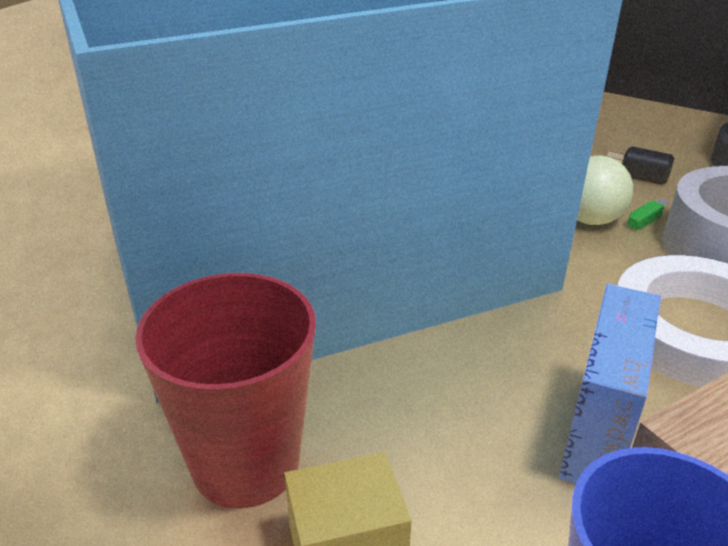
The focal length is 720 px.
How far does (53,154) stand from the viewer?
0.720 metres

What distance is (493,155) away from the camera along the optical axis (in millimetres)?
443

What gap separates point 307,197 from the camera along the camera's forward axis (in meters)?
0.406

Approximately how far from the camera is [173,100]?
1.130 feet

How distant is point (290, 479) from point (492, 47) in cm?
25.4

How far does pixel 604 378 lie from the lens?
357mm

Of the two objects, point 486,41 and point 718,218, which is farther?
point 718,218

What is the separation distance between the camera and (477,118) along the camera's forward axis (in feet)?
1.389

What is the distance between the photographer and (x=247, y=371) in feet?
1.346

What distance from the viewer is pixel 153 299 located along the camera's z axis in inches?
15.81

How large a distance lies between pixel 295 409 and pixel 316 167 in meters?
0.133

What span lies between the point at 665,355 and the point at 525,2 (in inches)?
9.18

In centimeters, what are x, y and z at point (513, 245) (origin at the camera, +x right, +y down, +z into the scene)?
(10.1, -1.8, 49.4)

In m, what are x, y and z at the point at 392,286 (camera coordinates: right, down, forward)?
(0.018, 0.008, 0.469)

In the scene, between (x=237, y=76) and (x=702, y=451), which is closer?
(x=237, y=76)

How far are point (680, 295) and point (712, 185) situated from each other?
113 mm

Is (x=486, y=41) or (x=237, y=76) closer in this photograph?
(x=237, y=76)
